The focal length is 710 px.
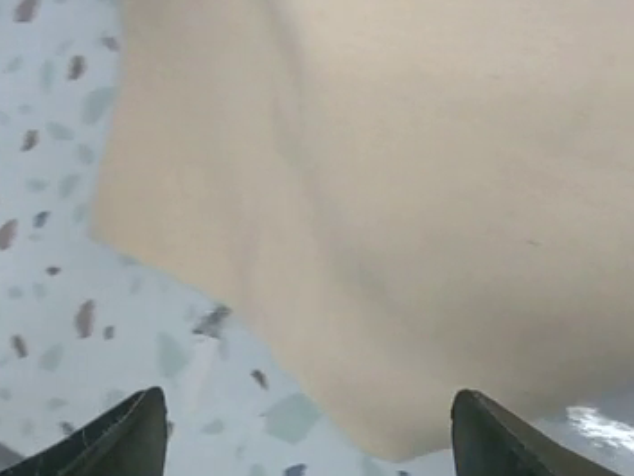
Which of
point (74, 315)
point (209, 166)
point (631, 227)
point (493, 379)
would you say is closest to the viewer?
point (631, 227)

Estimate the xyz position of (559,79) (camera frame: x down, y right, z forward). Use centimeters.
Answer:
(-3.7, 5.7, 17.0)

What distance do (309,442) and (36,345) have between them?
17.3cm

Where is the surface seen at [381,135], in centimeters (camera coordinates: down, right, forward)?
(-2.7, 1.8, 19.8)

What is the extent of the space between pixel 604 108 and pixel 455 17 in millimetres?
45

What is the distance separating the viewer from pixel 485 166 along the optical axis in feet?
0.592

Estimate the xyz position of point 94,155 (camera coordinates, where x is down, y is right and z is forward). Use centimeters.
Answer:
(-4.0, -10.8, 34.9)

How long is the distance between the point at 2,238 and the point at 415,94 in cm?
28.0

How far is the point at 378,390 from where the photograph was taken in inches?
8.26

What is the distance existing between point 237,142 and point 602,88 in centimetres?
14.6

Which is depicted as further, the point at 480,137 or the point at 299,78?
the point at 299,78

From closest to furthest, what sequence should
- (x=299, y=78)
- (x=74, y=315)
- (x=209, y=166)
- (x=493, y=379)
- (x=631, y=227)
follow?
(x=631, y=227) → (x=493, y=379) → (x=299, y=78) → (x=209, y=166) → (x=74, y=315)

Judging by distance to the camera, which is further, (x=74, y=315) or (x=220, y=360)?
(x=74, y=315)

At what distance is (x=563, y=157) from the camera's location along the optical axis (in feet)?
0.558

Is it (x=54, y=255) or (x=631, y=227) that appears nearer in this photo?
(x=631, y=227)

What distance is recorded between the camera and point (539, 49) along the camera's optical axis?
0.173m

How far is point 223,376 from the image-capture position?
30.9 centimetres

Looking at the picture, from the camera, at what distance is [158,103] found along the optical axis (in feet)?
1.072

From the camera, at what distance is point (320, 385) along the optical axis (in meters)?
0.230

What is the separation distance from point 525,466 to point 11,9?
371mm

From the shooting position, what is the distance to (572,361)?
0.181m

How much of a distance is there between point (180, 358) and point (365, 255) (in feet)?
0.487

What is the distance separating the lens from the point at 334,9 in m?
0.205
